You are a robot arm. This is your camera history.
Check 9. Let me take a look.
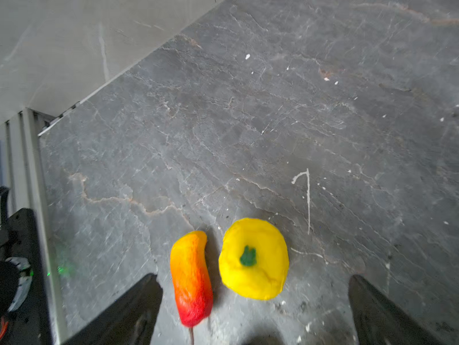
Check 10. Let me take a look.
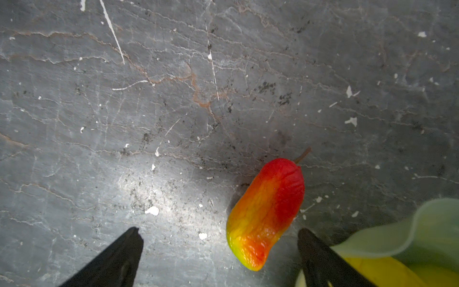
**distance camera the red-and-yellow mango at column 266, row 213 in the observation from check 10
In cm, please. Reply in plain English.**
That's 12.0 cm.

